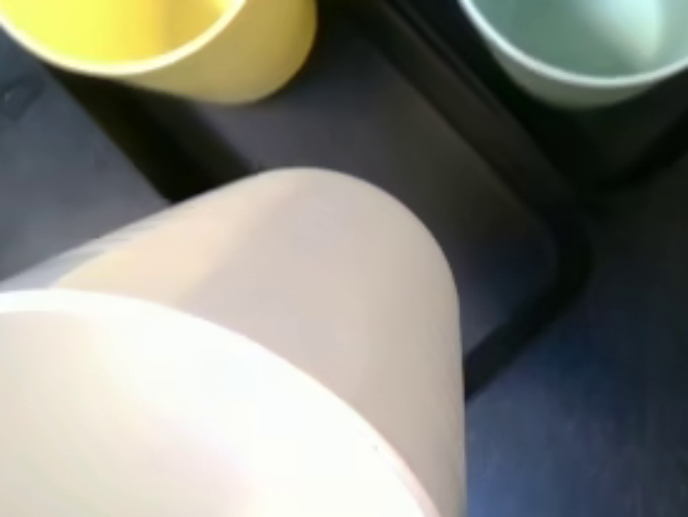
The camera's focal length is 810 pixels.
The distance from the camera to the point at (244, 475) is 143 mm.
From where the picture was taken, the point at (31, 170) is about 299 mm away.
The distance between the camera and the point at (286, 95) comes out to 277 mm.
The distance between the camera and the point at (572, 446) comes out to 262 mm.
